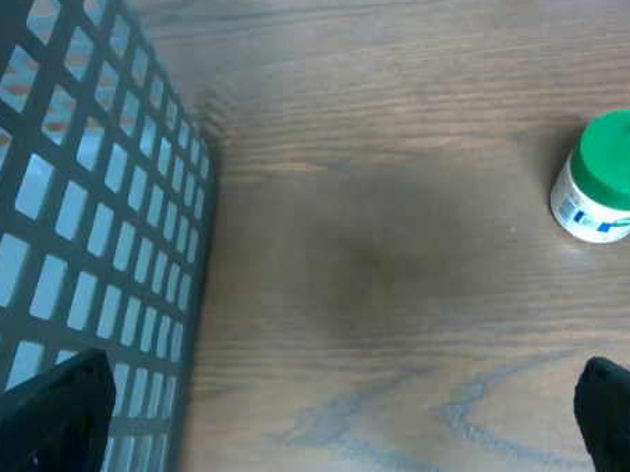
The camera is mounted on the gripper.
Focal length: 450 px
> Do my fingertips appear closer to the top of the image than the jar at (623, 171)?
no
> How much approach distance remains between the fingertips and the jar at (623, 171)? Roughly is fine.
20 centimetres
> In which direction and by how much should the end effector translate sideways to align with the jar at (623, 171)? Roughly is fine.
right 17 centimetres
